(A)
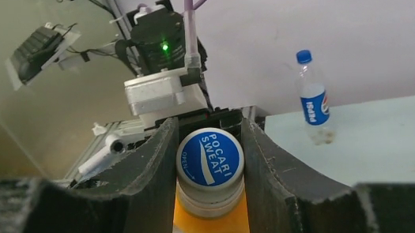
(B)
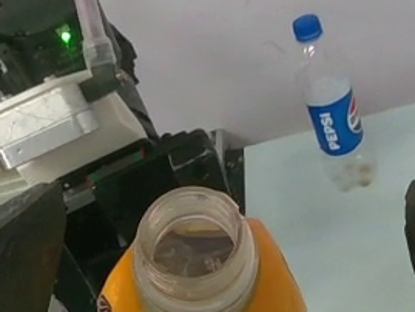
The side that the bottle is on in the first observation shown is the right.
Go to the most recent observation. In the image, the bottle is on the right.
